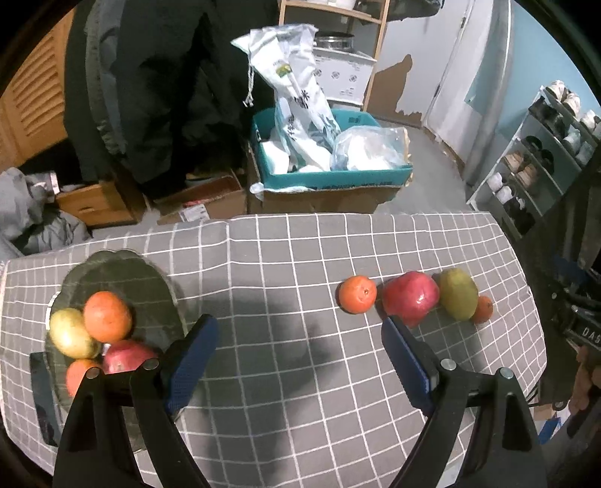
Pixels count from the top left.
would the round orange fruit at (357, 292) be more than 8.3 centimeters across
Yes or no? no
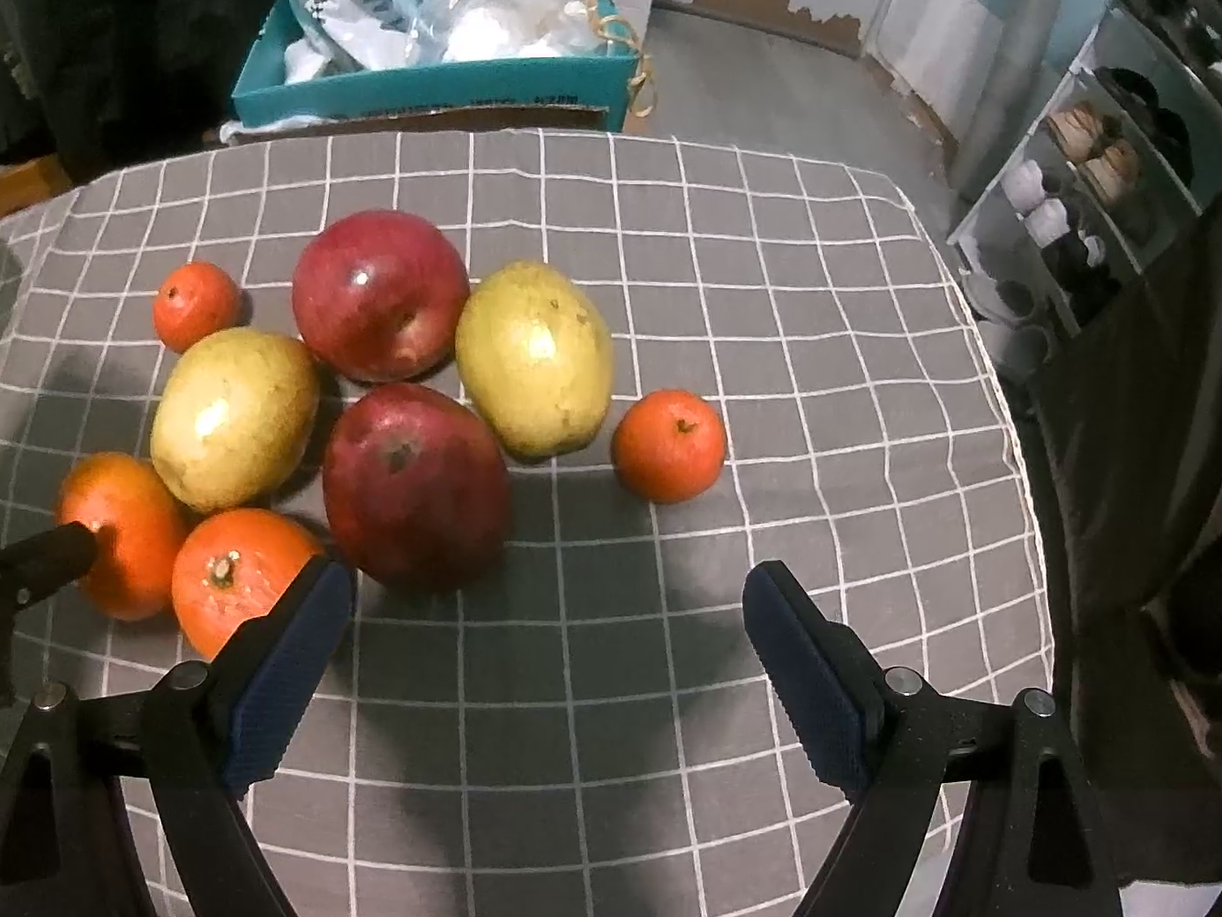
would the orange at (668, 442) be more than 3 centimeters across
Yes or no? yes
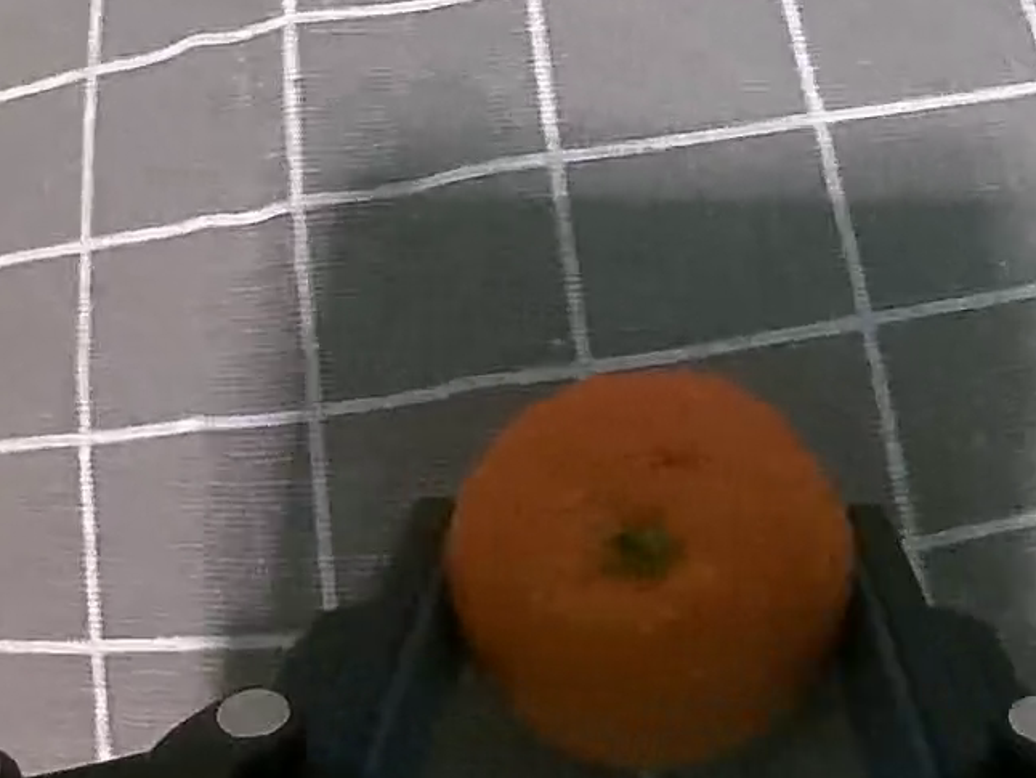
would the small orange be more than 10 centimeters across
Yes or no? no
